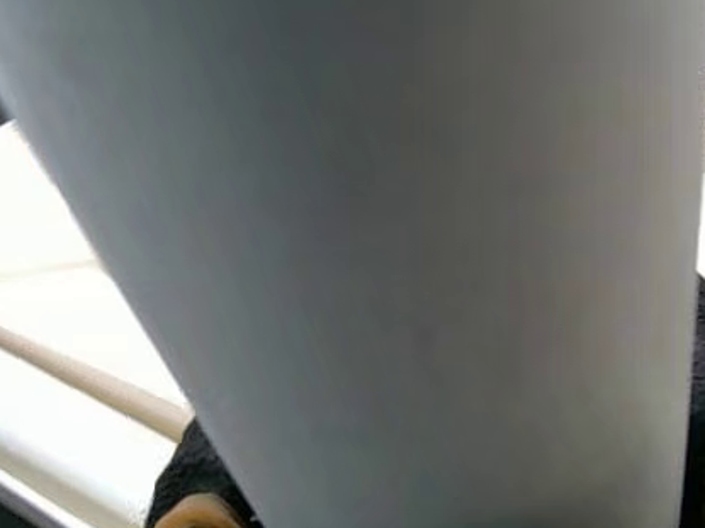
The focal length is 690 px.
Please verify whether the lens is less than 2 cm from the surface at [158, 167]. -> no
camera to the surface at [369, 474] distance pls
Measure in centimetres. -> 6.1 cm
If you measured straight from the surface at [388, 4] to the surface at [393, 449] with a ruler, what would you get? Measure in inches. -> 1.4 in
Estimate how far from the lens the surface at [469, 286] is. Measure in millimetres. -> 49 mm
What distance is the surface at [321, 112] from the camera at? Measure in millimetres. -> 42 mm
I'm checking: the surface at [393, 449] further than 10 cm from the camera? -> no
